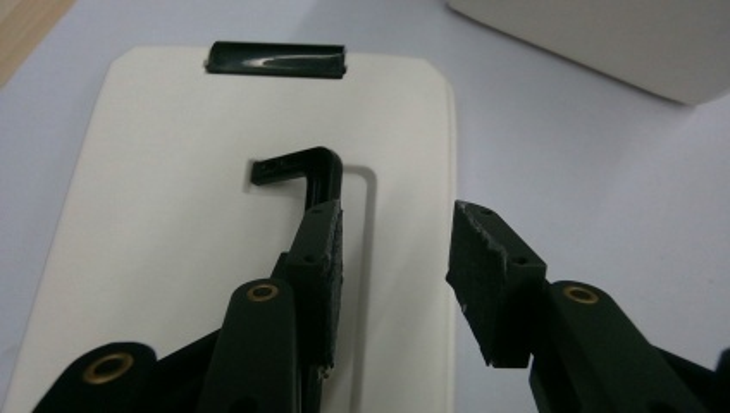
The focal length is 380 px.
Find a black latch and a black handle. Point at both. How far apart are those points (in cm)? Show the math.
Black latch: at (276, 57), depth ~ 18.5 cm
Black handle: at (296, 162), depth ~ 15.6 cm
Gap in the image plane ~ 5.8 cm
Depth gap = 18.5 - 15.6 = 2.9 cm
Straight-line distance = sqrt(gap in the image plane**2 + depth gap**2) = sqrt(5.8**2 + 2.9**2) = 6.5 cm
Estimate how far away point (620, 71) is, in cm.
19.7
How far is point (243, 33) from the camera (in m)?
0.22
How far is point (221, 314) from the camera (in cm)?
15.6
